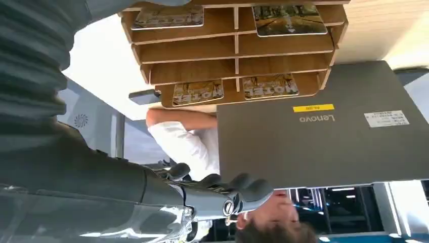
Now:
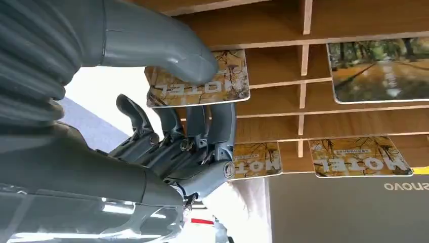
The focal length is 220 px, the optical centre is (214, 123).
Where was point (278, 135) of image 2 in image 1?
[222, 74]
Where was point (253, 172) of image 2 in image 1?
[204, 98]
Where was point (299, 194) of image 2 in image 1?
[241, 129]
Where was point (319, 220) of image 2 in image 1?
[255, 145]
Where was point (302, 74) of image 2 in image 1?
[235, 28]
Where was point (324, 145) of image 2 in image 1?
[252, 80]
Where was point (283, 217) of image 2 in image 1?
[229, 146]
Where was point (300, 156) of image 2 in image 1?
[238, 91]
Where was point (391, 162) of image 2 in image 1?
[289, 87]
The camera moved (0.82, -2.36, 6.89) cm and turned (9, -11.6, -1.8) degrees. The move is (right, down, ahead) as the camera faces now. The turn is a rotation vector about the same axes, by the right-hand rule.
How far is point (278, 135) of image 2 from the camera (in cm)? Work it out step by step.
Same point in image 1: (222, 74)
Lens distortion: small
Corrected for the turn = (222, 74) rotated by (-9, 11.6, 1.8) degrees = (268, 110)
Disparity in y = 110 - 135 = -25 px
Pixels from centre = 110 - 123 = -13 px
Depth = (focal length * move down - pixels from centre * move ahead) / disparity = (220 * (-2.36) - (-13) * 6.89) / (-25) = (-519.2 - (-89.57)) / (-25) = -429.63 / (-25) = 17.2 cm
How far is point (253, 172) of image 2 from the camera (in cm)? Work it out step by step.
Same point in image 1: (204, 98)
Lens distortion: small
Corrected for the turn = (204, 98) rotated by (-9, 11.6, 1.8) degrees = (249, 133)
Disparity in y = 133 - 172 = -39 px
Pixels from centre = 133 - 123 = 10 px
Depth = (focal length * move down - pixels from centre * move ahead) / disparity = (220 * (-2.36) - 10 * 6.89) / (-39) = (-519.2 - 68.9) / (-39) = -588.1 / (-39) = 15.1 cm
